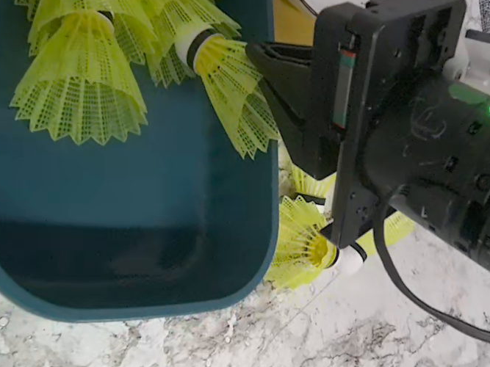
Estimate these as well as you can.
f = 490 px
Which side of the frame should the arm head for if it wants to avoid the neon yellow shuttlecock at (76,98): right or left? Answer: Right
To move the neon yellow shuttlecock off the picture by the shortest route, should it be slid right or left? Answer: Left
